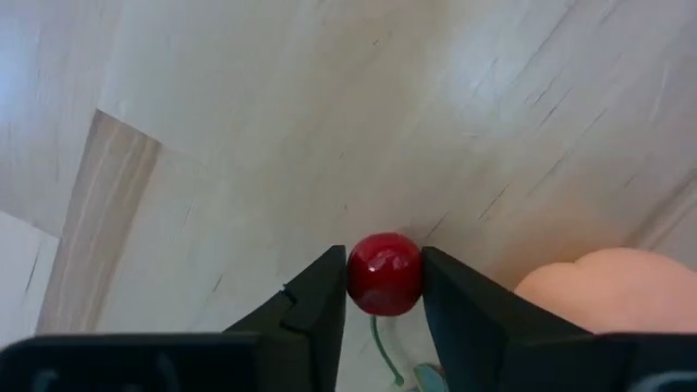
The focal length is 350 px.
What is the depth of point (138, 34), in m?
0.103
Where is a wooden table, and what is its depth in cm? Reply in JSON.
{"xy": [272, 130], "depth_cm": 10.8}
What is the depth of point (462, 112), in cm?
10.2
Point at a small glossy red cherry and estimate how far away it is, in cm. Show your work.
Pixel: (383, 271)
Endpoints: (384, 232), (384, 315)
Size in the image = 315 - 232 = 83 px
Real size: about 2.4 cm
Distance = focal length * real size / size in the image = 350 * 2.4 / 83 = 10.1 cm
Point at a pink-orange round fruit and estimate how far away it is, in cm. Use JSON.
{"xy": [610, 289], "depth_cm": 9.0}
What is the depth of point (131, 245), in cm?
12.5
